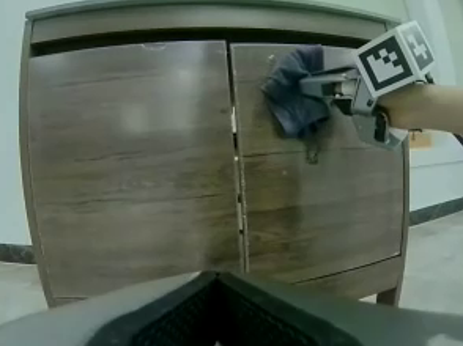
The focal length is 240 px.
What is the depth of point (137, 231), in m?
0.376
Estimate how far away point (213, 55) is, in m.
0.384
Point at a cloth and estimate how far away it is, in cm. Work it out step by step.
Pixel: (300, 114)
Opposite edges: (290, 52), (299, 137)
Apparent span = √((299 - 290)² + (137 - 52)²) = 85 px
Actual span ≈ 14.2 cm
Depth = focal length × actual span / apparent span = 240 × 14.2 / 85 = 40.1 cm
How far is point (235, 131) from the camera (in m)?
0.392
